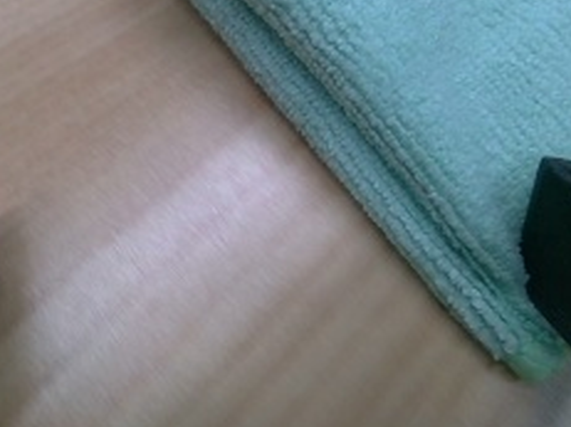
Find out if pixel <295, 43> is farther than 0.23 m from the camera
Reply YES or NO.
NO

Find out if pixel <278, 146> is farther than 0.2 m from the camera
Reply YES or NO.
NO

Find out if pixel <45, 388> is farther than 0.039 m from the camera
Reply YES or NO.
YES

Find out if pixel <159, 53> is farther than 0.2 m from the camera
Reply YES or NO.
NO

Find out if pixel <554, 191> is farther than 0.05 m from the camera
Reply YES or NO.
YES

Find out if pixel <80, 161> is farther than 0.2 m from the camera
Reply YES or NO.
NO

